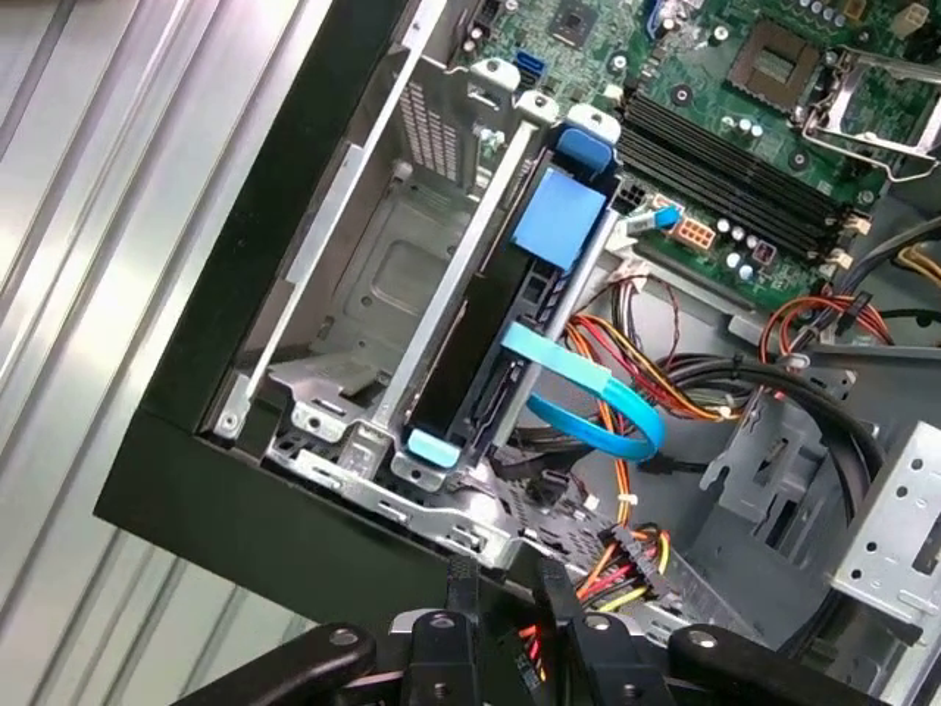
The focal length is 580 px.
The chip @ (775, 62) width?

4.3 cm

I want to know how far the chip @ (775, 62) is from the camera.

32.7 cm

